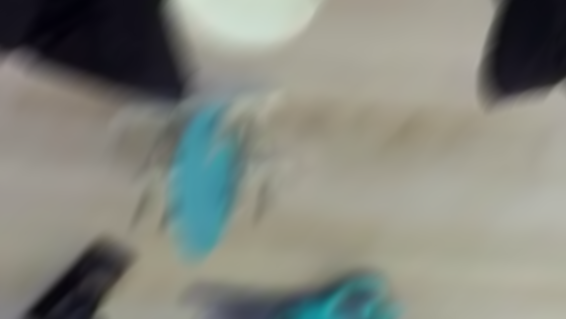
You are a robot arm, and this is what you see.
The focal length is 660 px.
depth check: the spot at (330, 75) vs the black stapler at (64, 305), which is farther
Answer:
the black stapler at (64, 305)
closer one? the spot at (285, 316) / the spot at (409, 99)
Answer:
the spot at (409, 99)
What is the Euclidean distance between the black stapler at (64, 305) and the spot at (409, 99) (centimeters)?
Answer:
36.6 centimeters
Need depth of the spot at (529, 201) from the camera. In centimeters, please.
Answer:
57.0 centimeters
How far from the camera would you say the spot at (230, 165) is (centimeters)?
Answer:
54.9 centimeters
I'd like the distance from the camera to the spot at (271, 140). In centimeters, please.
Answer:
55.2 centimeters
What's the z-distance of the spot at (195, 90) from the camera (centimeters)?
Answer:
52.6 centimeters
